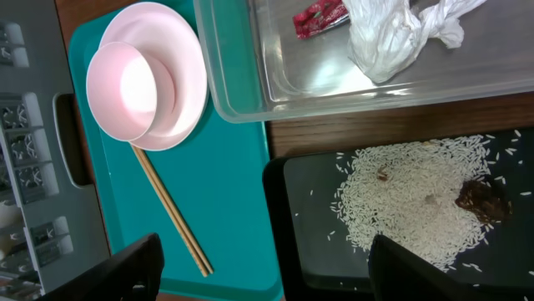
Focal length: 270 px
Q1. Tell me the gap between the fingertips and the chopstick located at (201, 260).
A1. I'd put it at 33.4 centimetres.

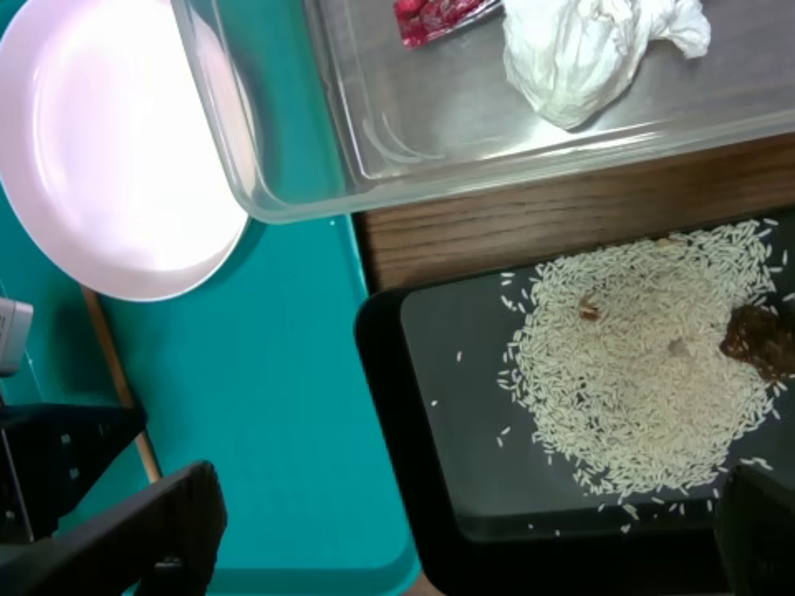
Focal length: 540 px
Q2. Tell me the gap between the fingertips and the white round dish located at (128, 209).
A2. I'd put it at 34.2 centimetres.

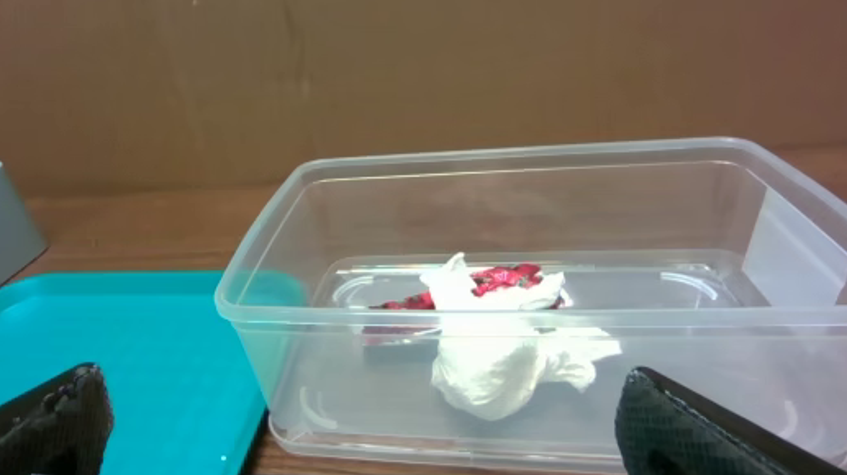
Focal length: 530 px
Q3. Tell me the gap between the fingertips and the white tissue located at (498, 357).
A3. I'd put it at 20.4 centimetres.

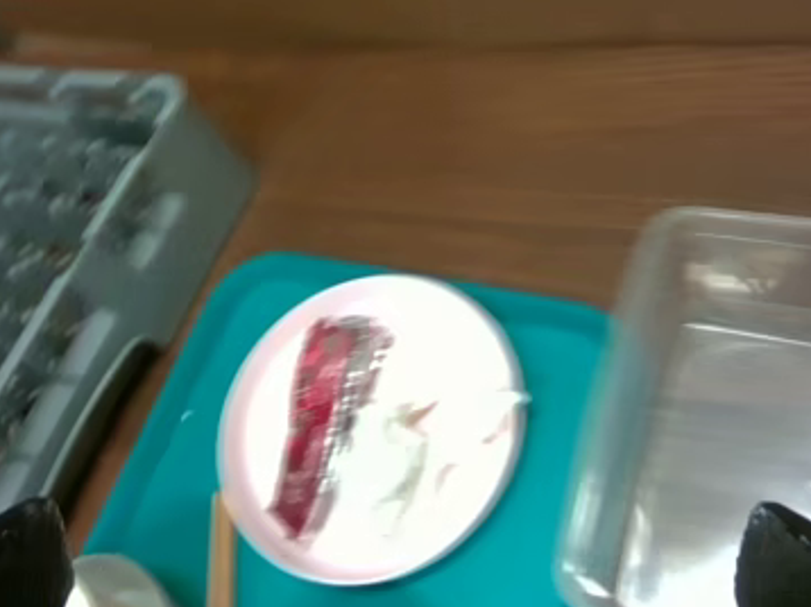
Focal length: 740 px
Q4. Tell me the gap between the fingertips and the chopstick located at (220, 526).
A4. I'd put it at 38.3 centimetres.

